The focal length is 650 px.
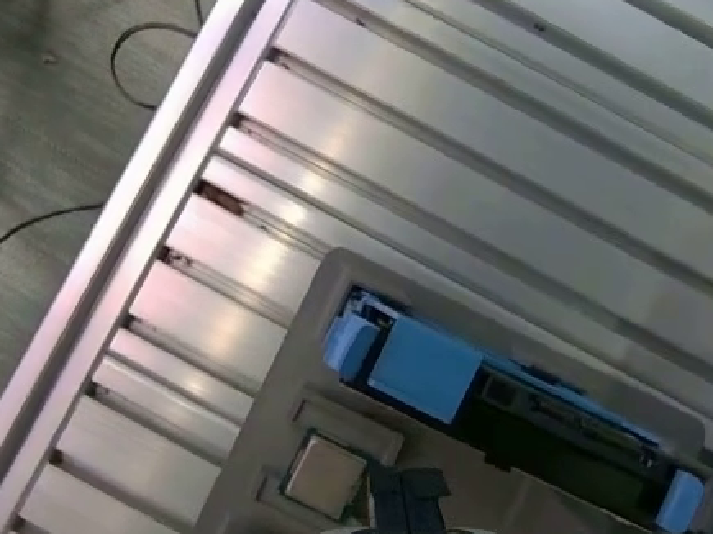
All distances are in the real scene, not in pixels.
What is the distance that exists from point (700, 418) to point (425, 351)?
0.234 m

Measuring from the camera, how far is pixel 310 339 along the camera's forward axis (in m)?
0.330

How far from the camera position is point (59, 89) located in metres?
1.172

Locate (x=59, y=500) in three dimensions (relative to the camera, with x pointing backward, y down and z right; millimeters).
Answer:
(-339, 121, -154)

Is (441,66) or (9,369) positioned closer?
(441,66)

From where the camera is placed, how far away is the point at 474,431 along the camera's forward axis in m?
0.185

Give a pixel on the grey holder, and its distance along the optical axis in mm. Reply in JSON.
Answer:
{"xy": [269, 397], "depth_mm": 330}

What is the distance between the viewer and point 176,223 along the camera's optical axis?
13.41 inches

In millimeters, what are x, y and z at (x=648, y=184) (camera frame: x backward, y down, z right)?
(-342, -44, 155)

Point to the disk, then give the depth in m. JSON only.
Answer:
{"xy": [561, 418], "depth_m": 0.186}

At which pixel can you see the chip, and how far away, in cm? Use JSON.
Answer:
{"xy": [326, 474], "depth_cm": 31.9}

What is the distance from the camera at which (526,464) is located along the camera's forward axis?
0.185 m

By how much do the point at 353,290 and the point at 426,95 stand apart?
0.381 ft

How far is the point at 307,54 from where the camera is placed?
0.342 metres

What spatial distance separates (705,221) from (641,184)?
0.040m

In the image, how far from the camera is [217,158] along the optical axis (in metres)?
0.341

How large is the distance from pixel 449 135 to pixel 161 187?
155mm

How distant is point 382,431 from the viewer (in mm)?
322

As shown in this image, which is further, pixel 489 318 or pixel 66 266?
pixel 66 266

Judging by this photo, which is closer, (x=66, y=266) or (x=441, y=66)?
(x=441, y=66)
